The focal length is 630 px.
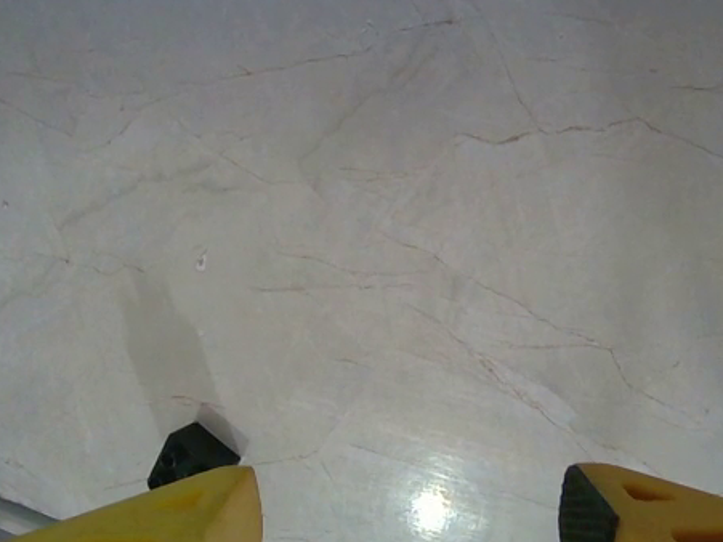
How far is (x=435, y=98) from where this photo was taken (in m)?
0.254

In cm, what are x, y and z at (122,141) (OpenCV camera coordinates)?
(-12.0, -6.5, 32.4)

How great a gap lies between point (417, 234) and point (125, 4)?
18.9cm

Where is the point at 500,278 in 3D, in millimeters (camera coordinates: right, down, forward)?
(56, 3, 250)

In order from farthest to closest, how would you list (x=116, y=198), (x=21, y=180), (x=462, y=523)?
(x=21, y=180), (x=116, y=198), (x=462, y=523)

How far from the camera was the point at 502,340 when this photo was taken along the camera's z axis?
0.830ft

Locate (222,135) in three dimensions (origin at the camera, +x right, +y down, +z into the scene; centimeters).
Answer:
(-6.5, -6.4, 29.9)

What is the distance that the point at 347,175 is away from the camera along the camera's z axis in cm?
27.4

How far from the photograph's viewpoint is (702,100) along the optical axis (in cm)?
21.4

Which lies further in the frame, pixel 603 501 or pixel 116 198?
pixel 116 198

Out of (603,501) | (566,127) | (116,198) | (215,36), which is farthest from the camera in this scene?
(116,198)

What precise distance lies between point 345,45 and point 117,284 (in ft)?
0.562

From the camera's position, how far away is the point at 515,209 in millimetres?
245

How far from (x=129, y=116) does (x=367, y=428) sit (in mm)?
194

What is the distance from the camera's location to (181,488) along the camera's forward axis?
0.276 feet

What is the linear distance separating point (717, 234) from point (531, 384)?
0.293 ft

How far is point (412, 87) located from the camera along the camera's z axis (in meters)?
0.258

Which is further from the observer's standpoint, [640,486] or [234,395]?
[234,395]

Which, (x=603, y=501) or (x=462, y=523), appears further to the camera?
(x=462, y=523)

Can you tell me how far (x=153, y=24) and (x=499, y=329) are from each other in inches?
8.65

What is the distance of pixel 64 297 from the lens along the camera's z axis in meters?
0.352

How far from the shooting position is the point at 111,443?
1.144ft

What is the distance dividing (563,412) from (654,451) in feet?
0.118
